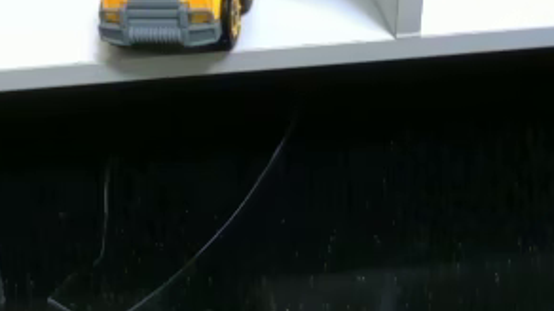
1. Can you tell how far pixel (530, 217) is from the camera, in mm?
Approximately 328 mm.
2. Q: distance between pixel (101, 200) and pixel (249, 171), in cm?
8.7 cm or so.
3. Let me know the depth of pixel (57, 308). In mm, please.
Estimated at 293 mm.
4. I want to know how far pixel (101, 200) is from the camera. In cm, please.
35.3 cm, roughly.
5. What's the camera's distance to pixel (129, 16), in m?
It's roughly 0.264 m from the lens.
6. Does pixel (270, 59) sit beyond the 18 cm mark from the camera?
yep
